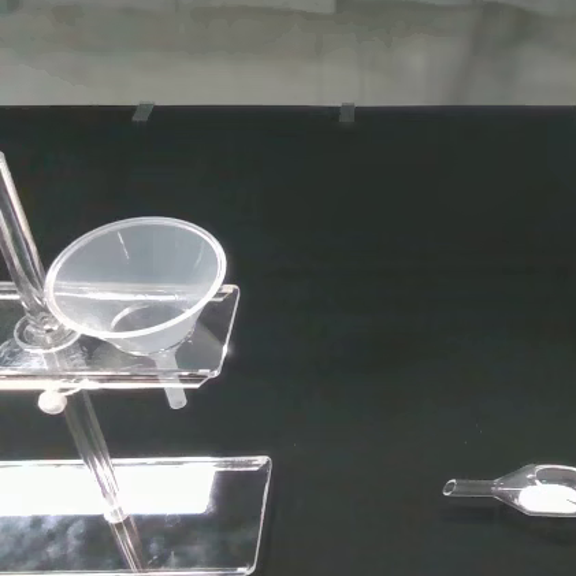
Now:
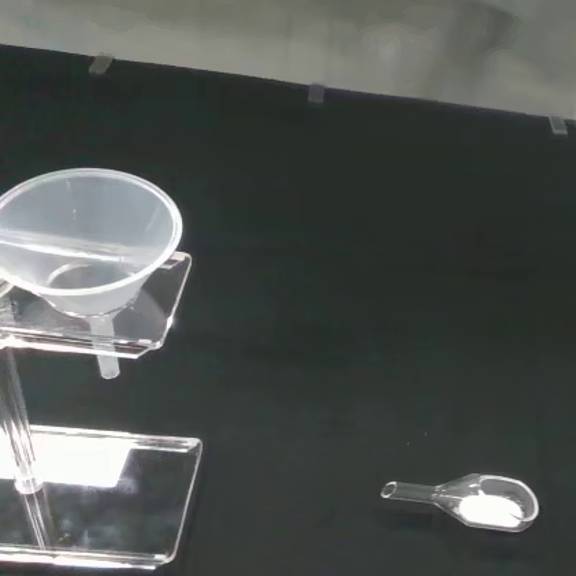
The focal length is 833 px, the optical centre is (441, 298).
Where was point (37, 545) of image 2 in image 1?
[130, 569]
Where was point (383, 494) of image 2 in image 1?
[444, 492]
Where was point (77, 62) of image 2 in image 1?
[120, 113]
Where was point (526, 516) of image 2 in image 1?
out of view
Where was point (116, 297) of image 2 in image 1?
[175, 333]
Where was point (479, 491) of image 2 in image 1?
[536, 481]
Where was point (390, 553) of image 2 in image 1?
[456, 548]
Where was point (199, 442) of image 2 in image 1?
[268, 459]
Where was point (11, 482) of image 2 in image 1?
[101, 515]
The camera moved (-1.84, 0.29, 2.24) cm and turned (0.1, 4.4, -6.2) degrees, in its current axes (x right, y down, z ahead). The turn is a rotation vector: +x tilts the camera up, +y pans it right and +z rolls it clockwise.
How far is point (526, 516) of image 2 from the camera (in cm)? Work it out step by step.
In image 1: out of view, so can't triangulate
Estimated depth ≈ 57.6 cm
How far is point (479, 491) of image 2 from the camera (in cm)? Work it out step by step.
In image 1: (536, 481)
Lens distortion: small
Without the rotation = (536, 481) rotated by (-0.1, -4.4, 6.2) degrees = (452, 487)
Disparity in x = 452 - 479 = -27 px
Pixels from centre = 452 - 441 = 11 px
Depth = (focal length · move right - pixels from centre · move ahead) / disparity = (833 · (-1.84) - 11 · 2.24) / (-27) = (-1532.72 - 24.64) / (-27) = -1557.36 / (-27) = 57.7 cm
